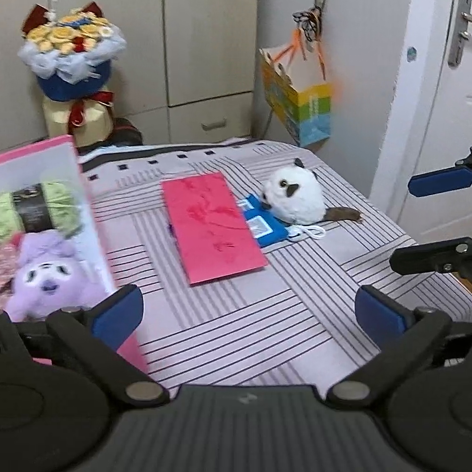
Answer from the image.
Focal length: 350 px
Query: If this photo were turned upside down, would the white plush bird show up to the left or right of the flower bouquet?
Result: left
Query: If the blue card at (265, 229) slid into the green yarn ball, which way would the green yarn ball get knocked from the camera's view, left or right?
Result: left
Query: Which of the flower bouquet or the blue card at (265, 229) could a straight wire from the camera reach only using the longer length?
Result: the flower bouquet
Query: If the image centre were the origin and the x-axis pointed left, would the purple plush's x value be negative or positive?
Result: positive
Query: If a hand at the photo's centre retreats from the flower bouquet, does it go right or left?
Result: right
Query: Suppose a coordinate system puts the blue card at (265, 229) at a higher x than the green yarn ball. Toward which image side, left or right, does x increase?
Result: right
